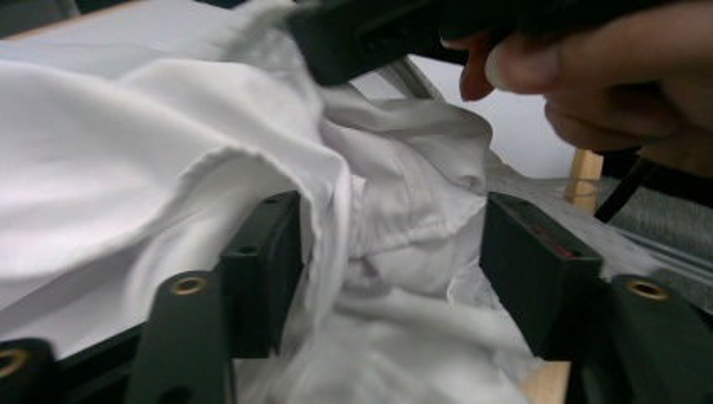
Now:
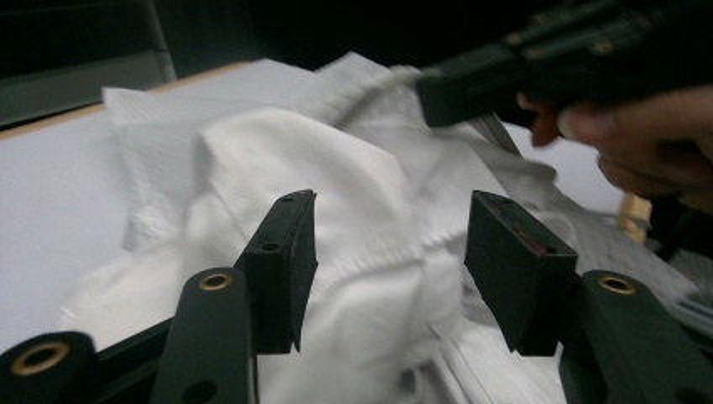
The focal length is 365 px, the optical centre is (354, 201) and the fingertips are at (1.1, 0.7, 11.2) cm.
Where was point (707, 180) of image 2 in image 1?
[674, 131]
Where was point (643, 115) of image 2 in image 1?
[594, 51]
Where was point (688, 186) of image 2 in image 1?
[650, 137]
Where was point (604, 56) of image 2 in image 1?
out of view
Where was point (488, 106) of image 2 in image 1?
[392, 49]
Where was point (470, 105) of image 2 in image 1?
[361, 49]
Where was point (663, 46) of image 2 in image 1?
out of view
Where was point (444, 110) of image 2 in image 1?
[331, 59]
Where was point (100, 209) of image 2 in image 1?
out of view
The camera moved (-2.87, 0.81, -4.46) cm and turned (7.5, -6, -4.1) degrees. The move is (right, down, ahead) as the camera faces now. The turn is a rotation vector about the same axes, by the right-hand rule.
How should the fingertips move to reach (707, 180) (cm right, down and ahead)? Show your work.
Match in image 1: (674, 131)
Lens distortion: small
Corrected for the turn = (674, 131) rotated by (-7.5, 6, 4.1) degrees = (747, 201)
Parallax in x = 747 - 707 = 40 px
Pixels from centre = 747 - 354 = 393 px
Depth = (focal length * move right - pixels from centre * move ahead) / parallax = (365 * (-2.87) - 393 * (-4.46)) / 40 = (-1047.55 - (-1752.78)) / 40 = 705.23 / 40 = 17.6 cm
Right of the camera = (x - centre x) * depth / focal length = (707 - 354) * 17.6 / 365 = 17.0 cm
Down from the camera = (y - centre y) * depth / focal length = (180 - 201) * 17.6 / 365 = -1.0 cm
Offset = (right, down, depth) - fingertips = (17.0, -1.0, 17.6) - (1.1, 0.7, 11.2) = (15.9, -1.7, 6.4) cm
Between the fingers? no
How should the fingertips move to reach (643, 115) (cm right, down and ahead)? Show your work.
Match in image 1: (594, 51)
Lens distortion: small
Corrected for the turn = (594, 51) rotated by (-7.5, 6, 4.1) degrees = (650, 114)
Parallax in x = 650 - 643 = 7 px, too small to triangulate
Depth by eye ≈ 15.1 cm
Right of the camera ≈ 12.1 cm
Down from the camera ≈ -3.6 cm
Offset = (right, down, depth) - fingertips = (12.1, -3.6, 15.1) - (1.1, 0.7, 11.2) = (11.0, -4.3, 3.9) cm
Between the fingers? no
